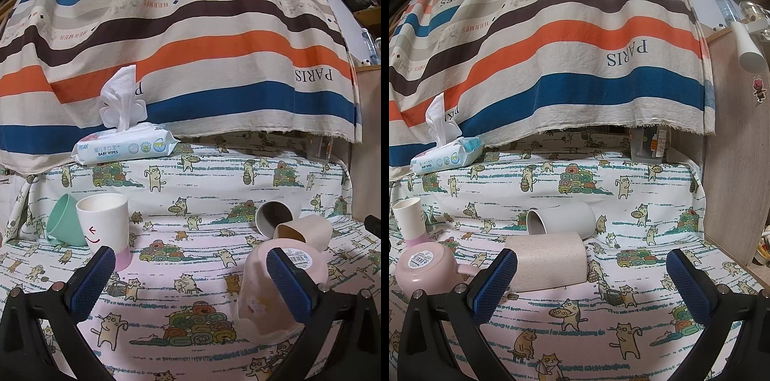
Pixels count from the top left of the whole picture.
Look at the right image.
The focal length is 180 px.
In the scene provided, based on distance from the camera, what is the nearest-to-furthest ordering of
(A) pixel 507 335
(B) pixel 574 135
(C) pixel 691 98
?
(A) pixel 507 335 → (C) pixel 691 98 → (B) pixel 574 135

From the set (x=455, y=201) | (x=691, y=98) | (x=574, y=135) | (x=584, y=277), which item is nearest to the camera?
(x=584, y=277)

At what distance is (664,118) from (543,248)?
0.290m

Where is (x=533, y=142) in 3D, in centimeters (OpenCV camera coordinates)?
(-13.5, -14.2, 50.3)

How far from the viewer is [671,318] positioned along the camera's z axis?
0.156 meters

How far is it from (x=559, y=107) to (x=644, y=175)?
0.222 metres

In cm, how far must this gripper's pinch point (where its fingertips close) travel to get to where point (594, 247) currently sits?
21.6

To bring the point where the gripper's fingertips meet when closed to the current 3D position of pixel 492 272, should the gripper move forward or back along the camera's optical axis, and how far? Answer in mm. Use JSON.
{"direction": "back", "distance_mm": 52}

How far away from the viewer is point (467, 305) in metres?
0.054

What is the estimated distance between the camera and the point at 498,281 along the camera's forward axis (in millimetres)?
76

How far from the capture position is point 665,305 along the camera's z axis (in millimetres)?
181

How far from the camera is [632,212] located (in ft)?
1.289

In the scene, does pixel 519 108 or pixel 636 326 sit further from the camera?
pixel 519 108

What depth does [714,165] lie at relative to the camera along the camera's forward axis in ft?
1.054

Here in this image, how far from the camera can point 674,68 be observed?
0.255 metres

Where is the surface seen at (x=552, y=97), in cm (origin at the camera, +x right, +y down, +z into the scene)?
(-5.2, -17.0, 29.8)

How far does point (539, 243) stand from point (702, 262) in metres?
0.283

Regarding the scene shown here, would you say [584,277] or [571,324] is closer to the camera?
[571,324]

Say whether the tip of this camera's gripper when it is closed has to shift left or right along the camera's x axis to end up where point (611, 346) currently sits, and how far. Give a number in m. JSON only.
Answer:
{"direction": "right", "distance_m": 0.019}

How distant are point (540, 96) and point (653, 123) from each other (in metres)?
0.213

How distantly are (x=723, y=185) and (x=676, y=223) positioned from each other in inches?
6.15

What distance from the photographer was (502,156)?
0.448 meters

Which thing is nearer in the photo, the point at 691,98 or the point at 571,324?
the point at 571,324

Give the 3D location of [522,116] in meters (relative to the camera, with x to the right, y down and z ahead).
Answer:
(-0.133, -0.170, 0.374)

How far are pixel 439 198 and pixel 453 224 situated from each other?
0.259ft

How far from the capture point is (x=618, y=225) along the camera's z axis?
394 millimetres

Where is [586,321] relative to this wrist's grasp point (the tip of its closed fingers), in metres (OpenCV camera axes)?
(-0.005, 0.107, 0.038)
